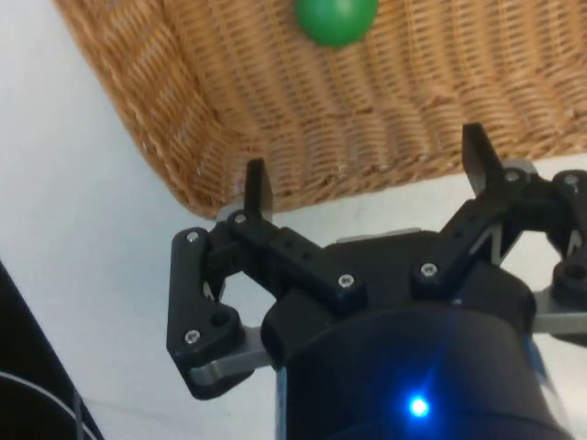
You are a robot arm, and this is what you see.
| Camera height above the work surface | 0.34 m |
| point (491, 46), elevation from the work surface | 0.02 m |
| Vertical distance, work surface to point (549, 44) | 0.02 m |
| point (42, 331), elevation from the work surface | 0.00 m |
